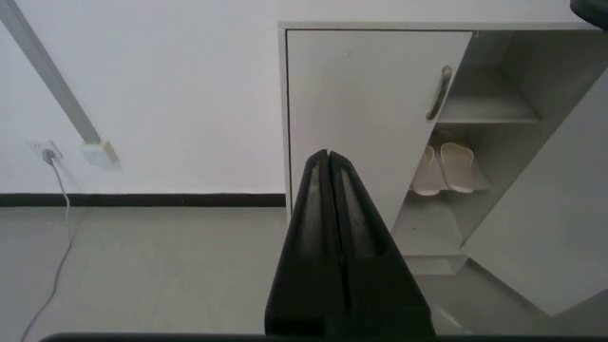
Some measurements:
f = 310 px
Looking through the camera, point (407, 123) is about twenty-three inches away.
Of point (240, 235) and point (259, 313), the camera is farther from point (240, 235).
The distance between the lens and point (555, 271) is thirty-one inches.
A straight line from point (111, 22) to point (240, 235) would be thirty-one inches long.
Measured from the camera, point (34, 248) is forty-six inches away.
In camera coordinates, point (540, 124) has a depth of twenty-seven inches.
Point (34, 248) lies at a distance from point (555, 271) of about sixty-seven inches.
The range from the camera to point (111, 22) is thirty inches.
